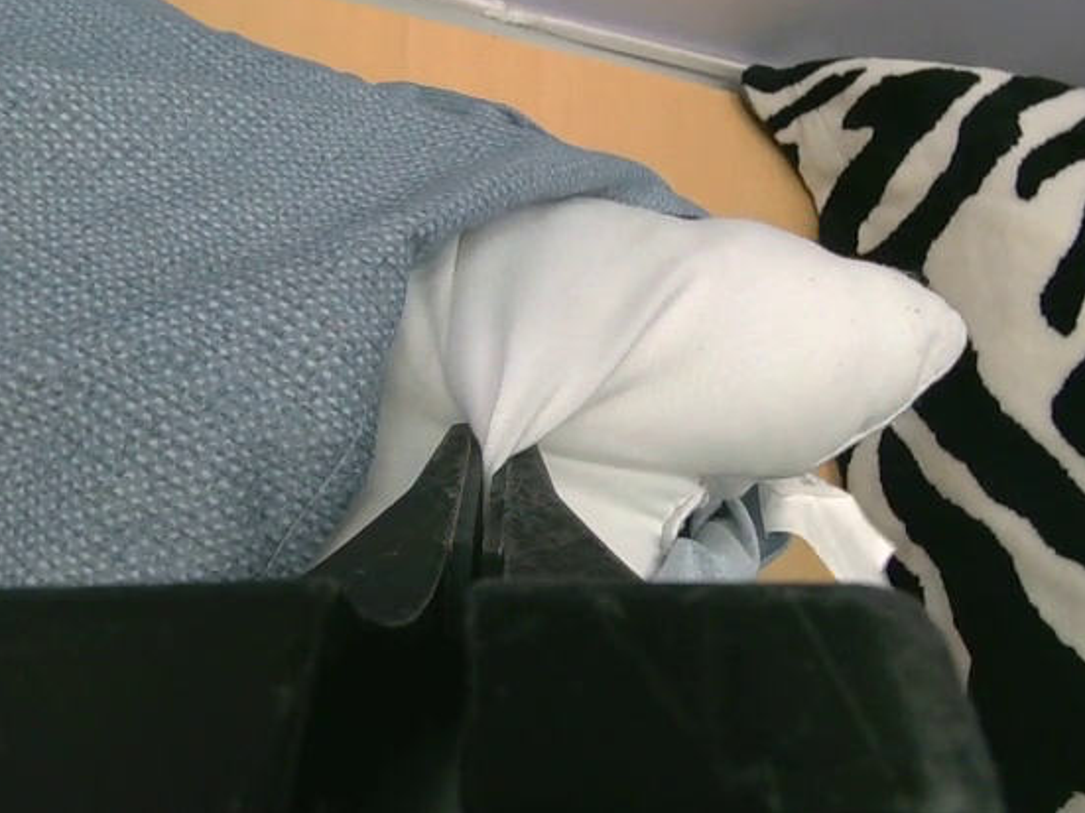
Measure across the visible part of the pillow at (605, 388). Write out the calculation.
Real span ≈ 12.3 cm
Endpoints: (388, 371), (898, 413)
Span in the image = sqrt((898 - 388)^2 + (413 - 371)^2) = 512 px
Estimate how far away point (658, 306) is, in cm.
16.4
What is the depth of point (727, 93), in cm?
56.9
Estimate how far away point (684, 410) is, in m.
0.164
